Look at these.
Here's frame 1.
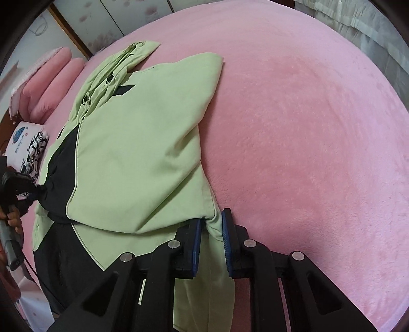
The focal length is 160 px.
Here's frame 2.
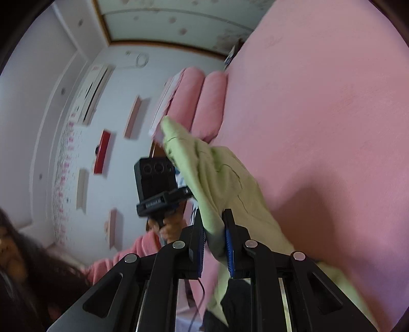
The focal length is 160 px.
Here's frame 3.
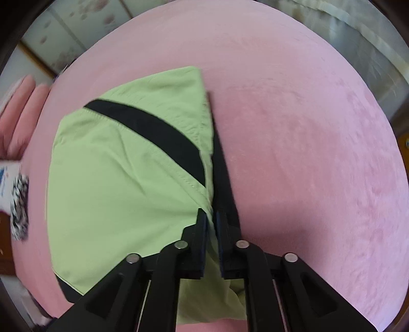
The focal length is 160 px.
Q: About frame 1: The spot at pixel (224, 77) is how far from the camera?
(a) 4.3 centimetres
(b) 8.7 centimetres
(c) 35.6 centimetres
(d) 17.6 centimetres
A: d
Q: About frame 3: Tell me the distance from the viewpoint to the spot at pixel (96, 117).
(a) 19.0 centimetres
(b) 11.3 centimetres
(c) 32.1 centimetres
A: a
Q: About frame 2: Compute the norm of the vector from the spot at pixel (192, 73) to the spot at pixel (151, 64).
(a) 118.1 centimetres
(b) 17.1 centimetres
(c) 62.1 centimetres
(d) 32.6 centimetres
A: a
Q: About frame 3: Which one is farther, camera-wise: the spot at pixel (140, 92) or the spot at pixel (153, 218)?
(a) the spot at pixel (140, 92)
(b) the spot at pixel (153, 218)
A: a
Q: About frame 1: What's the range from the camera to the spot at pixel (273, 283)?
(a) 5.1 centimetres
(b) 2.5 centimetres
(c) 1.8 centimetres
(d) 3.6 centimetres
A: a
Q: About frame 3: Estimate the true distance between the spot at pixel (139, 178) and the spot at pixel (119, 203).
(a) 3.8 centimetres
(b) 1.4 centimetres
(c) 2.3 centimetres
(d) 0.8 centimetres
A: a
